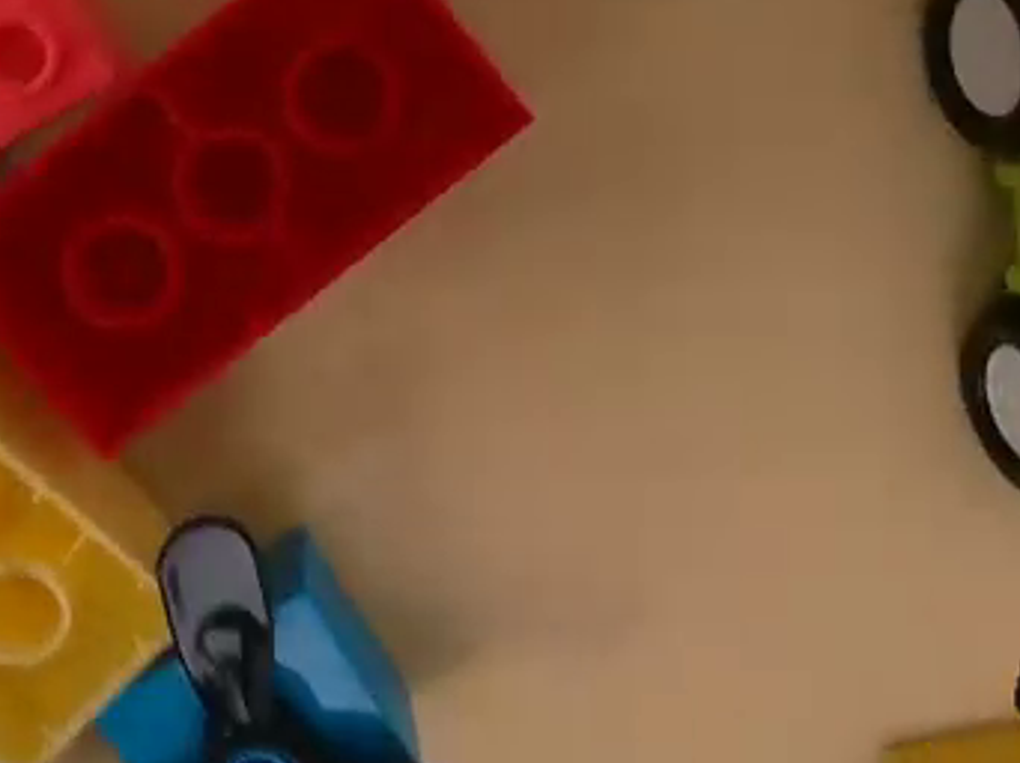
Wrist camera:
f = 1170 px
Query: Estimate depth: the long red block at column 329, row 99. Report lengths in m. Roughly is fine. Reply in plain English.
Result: From where the picture was taken, the long red block at column 329, row 99 is about 0.14 meters away.
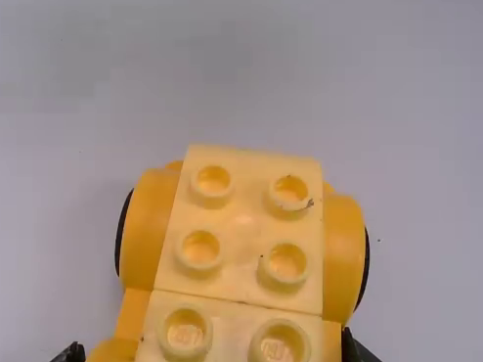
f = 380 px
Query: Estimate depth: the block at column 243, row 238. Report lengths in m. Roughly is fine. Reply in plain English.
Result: From where the picture was taken, the block at column 243, row 238 is about 0.08 meters away.
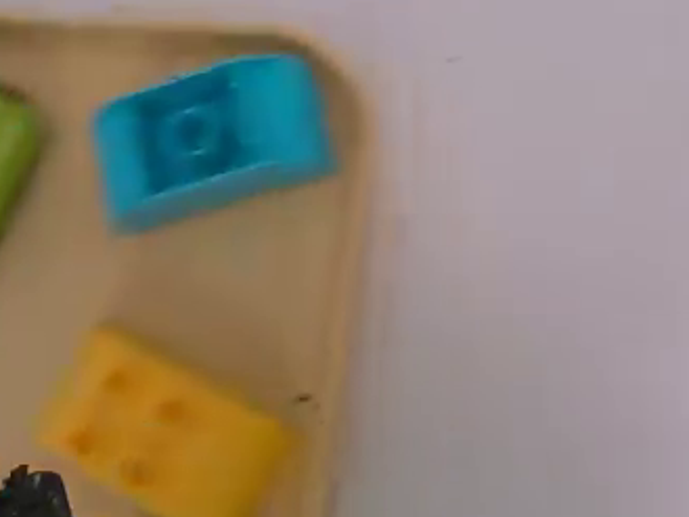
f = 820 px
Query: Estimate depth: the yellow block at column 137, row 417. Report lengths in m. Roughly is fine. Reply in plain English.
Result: From where the picture was taken, the yellow block at column 137, row 417 is about 0.21 meters away.
